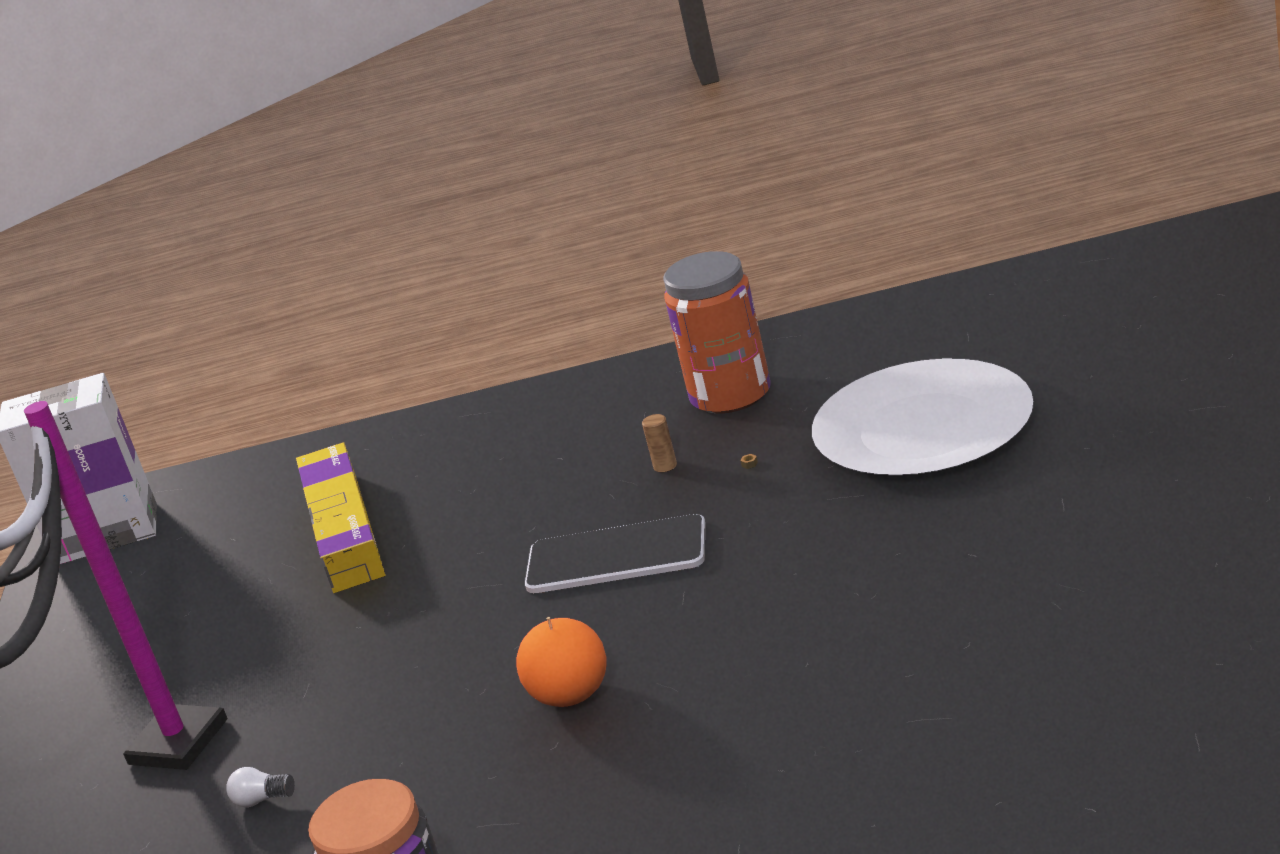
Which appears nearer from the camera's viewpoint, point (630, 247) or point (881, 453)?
point (881, 453)

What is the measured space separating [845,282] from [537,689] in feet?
7.026

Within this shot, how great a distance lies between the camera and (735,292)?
180.2 centimetres

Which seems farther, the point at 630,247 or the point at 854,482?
the point at 630,247

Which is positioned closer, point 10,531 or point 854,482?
point 10,531

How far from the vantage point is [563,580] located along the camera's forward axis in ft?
5.432

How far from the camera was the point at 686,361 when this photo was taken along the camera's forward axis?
72.42 inches

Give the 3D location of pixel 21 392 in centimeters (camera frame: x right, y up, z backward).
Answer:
(-121.7, 6.8, -393.0)

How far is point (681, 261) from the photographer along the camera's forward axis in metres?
1.842

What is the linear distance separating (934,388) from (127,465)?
2.455 feet

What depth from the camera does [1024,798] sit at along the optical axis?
1318mm

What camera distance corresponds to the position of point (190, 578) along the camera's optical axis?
1.813 m

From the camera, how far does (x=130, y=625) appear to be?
1526mm

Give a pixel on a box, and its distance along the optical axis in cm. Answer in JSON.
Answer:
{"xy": [92, 458], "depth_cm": 184.8}

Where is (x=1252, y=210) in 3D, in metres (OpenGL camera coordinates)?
(0.605, 0.214, -1.971)

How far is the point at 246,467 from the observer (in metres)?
1.978

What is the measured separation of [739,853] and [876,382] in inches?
23.62

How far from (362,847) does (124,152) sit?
394.3 centimetres
